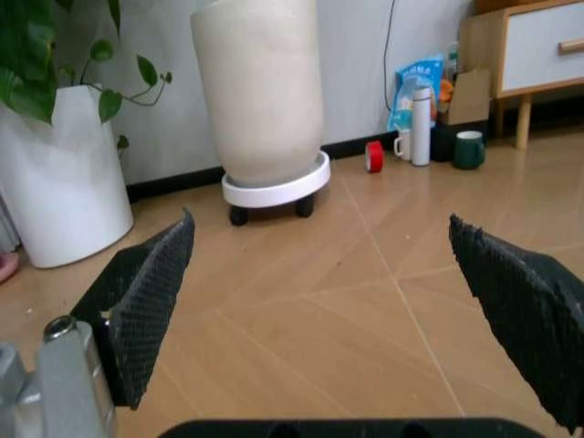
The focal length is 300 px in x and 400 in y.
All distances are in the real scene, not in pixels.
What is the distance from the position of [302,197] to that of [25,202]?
877 millimetres

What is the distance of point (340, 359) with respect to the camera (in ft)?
1.716

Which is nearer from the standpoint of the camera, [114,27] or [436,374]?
[436,374]

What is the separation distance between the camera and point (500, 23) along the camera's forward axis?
1.038 meters

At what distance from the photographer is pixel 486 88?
1098 mm

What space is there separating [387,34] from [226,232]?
3.183 feet

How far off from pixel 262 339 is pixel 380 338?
230 mm

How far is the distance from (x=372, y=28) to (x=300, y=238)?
2.822ft

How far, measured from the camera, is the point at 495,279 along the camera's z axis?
0.312 ft

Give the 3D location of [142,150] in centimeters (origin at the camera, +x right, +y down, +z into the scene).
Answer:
(-71.2, -26.0, 142.0)

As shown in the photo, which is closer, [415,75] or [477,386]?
[477,386]

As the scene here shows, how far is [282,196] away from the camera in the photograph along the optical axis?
929 millimetres

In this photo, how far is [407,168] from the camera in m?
1.190

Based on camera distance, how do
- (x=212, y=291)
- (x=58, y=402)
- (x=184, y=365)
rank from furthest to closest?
(x=212, y=291) > (x=184, y=365) > (x=58, y=402)

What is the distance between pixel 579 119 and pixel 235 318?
64.75 inches

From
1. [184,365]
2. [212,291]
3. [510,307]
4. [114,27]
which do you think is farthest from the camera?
[114,27]

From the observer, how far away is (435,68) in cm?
123.2

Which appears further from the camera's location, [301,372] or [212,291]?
[212,291]

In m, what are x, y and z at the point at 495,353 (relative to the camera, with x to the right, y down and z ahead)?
(0.341, 0.164, 0.483)

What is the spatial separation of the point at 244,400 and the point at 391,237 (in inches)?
20.24

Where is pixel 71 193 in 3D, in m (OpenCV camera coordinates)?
(-0.716, -0.068, 0.956)

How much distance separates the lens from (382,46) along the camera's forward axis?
4.333 ft

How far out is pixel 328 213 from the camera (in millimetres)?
994
